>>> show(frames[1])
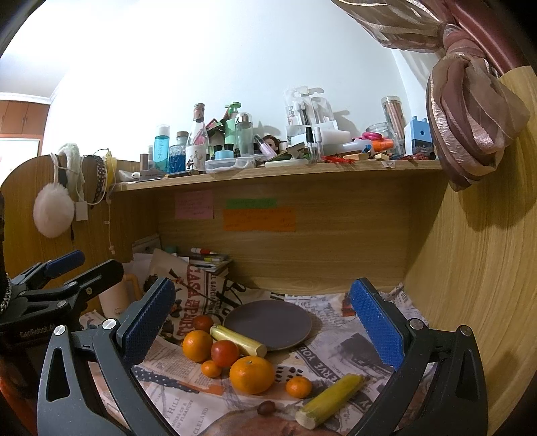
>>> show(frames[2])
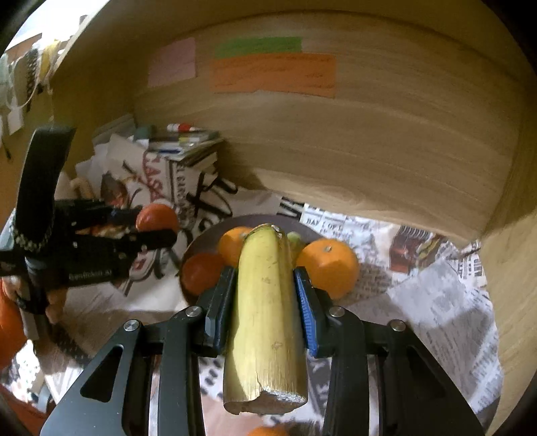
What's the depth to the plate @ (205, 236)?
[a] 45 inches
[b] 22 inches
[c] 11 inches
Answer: c
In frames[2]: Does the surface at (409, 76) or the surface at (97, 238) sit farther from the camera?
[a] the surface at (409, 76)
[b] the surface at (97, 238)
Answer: a
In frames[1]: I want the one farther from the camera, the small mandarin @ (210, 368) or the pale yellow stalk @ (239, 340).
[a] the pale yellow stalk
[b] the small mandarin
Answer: a
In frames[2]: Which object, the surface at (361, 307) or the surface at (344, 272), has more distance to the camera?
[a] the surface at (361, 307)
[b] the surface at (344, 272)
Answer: a
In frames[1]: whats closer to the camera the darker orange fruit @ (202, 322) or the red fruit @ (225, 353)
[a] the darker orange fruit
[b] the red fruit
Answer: b
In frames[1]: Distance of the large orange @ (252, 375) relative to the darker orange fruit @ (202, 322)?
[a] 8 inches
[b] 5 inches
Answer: a
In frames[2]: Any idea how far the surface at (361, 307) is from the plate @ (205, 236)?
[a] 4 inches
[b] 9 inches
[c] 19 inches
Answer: b
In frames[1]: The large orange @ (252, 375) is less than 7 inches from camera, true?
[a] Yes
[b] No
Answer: b
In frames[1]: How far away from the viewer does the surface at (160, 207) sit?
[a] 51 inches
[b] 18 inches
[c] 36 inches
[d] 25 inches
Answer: d
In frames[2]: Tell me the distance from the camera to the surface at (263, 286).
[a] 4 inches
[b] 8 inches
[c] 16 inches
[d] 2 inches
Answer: a
